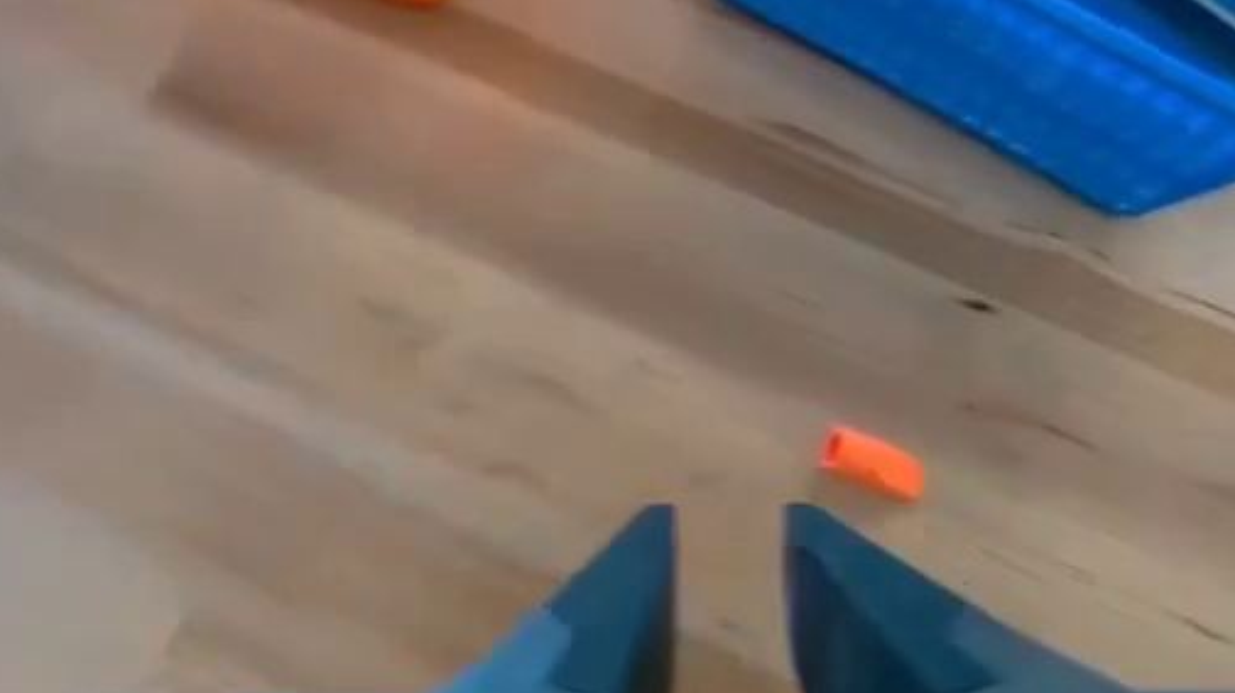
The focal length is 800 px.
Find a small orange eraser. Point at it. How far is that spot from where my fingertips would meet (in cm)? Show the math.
Where the fingertips would meet: at (742, 537), depth ≈ 10.9 cm
Small orange eraser: at (871, 459), depth ≈ 17.8 cm
Ahead = object depth - fingertip depth = 17.8 - 10.9 = 6.9 cm
Right of the fingertips ≈ 3.6 cm
Down from the fingertips ≈ -0.6 cm
Straight-line distance = √(ahead² + right² + down²) = √(6.9² + 3.6² + (-0.6)²) = 7.8 cm
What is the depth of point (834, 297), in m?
0.191
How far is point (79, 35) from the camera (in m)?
0.204
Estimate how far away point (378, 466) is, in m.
0.179
